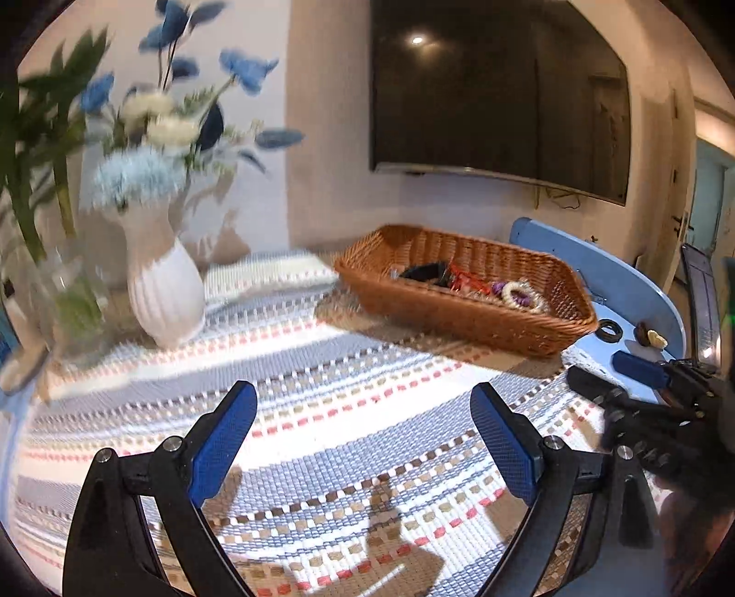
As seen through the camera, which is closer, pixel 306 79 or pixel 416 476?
pixel 416 476

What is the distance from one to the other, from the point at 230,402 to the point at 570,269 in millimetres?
397

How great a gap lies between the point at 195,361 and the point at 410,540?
0.263 m

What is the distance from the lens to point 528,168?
0.391m

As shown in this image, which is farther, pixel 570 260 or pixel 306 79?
pixel 570 260

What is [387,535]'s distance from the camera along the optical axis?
13.3cm

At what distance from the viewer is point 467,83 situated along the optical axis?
283mm

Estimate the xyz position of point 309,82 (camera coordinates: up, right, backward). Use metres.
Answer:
(0.317, -0.080, -0.304)

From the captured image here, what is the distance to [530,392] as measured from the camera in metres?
0.227

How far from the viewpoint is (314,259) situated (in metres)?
0.409

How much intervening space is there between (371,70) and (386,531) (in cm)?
43.2

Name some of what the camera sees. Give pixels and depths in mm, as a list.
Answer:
- white vase [161,294]: 233 mm
- striped cloth [348,404]: 227 mm
- wicker basket [542,331]: 225 mm
- jewelry [514,291]: 321 mm

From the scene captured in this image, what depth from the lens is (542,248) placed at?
478 mm

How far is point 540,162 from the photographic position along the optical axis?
0.395m

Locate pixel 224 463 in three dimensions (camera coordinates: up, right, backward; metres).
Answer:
(-0.052, -0.046, -0.074)

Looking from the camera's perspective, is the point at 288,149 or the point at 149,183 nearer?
the point at 149,183

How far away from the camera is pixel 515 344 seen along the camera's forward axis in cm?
26.2

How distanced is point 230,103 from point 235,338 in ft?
1.032
